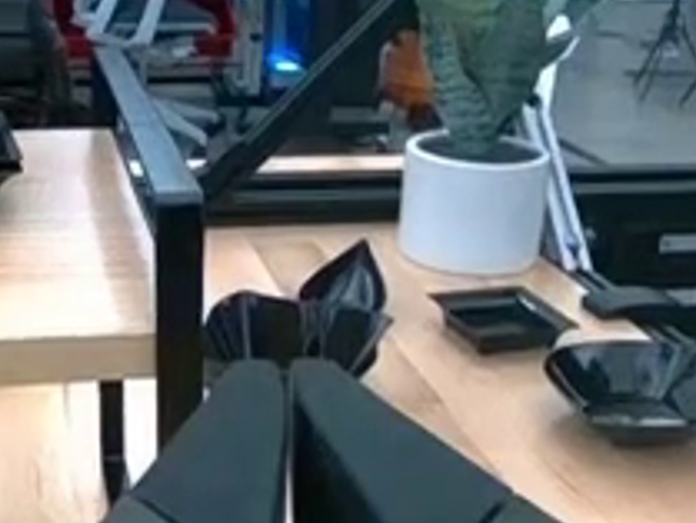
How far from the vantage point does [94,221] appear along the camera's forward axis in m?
0.312

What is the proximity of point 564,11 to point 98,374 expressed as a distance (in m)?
0.534

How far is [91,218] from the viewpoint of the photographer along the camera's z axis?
0.315 meters

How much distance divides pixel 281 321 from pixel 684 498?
19.4cm

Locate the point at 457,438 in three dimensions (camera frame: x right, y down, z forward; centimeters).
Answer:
(4.9, 8.2, 51.7)

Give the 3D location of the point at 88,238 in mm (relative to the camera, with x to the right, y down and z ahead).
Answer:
(-74, -7, 298)

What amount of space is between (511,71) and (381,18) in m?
0.111

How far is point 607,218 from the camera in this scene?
830mm

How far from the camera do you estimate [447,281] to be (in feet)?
2.306

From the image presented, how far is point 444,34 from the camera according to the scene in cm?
68.7

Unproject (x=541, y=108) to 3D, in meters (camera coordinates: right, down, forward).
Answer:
(0.126, -0.104, 0.749)

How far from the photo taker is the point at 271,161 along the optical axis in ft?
2.686

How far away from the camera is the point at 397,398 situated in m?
0.551

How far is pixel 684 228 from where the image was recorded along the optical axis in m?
0.864

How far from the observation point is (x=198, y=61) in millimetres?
3520
